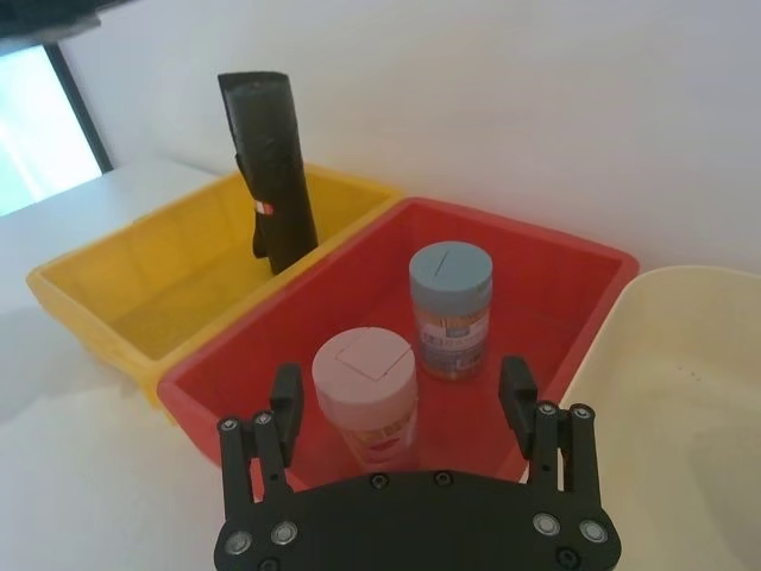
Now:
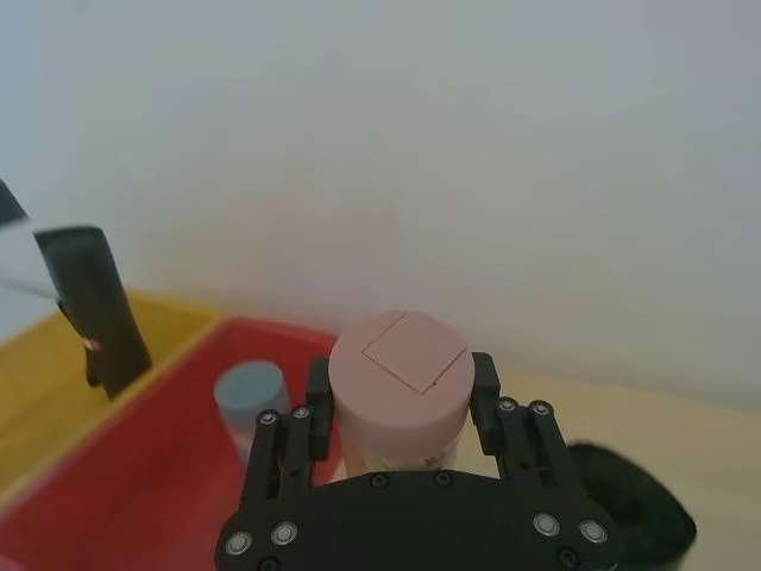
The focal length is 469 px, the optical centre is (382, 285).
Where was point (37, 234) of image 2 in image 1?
[222, 77]
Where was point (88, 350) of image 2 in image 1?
[259, 214]
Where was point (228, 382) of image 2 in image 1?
[424, 260]
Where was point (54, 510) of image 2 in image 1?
[233, 371]
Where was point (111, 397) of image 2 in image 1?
[274, 273]
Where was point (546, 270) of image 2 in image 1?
out of view
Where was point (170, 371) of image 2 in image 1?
[348, 246]
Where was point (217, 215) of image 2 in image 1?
[406, 74]
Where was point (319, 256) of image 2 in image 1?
[532, 127]
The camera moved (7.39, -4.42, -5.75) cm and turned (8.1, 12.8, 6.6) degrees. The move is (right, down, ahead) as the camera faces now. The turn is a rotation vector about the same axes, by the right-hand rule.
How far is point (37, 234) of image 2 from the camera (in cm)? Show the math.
Same point in image 1: (222, 77)
Lens distortion: small
Corrected for the turn = (222, 77) rotated by (-8.1, -12.8, -6.6) degrees = (84, 160)
Shift in y = 160 - 234 = -74 px
Pixels from centre = 160 - 285 = -125 px
Depth = (focal length * move down - pixels from centre * move ahead) / shift = (469 * (-4.42) - (-125) * (-5.75)) / (-74) = (-2072.98 - 718.75) / (-74) = -2791.73 / (-74) = 37.7 cm
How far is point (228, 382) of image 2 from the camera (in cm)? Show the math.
Same point in image 1: (424, 260)
Lens distortion: small
Corrected for the turn = (424, 260) rotated by (-8.1, -12.8, -6.6) degrees = (319, 328)
Shift in x = 319 - 228 = 91 px
Pixels from centre = 319 - 382 = -63 px
Depth = (focal length * move right - pixels from centre * move ahead) / shift = (469 * 7.39 - (-63) * (-5.75)) / 91 = (3465.91 - 362.25) / 91 = 3103.66 / 91 = 34.1 cm
